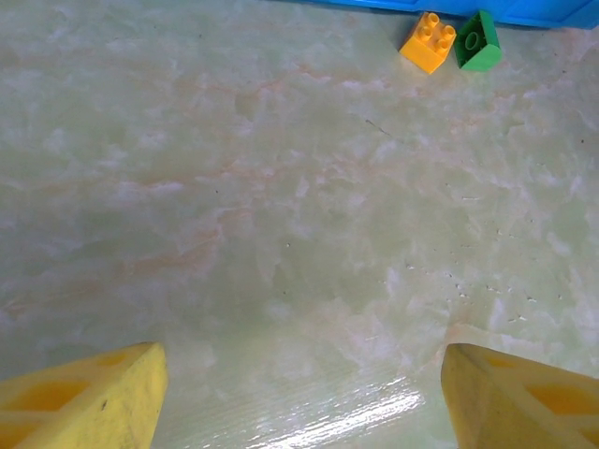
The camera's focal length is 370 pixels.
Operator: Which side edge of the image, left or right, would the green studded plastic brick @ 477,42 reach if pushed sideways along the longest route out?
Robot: left
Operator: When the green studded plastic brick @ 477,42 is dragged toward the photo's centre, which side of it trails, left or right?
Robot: right
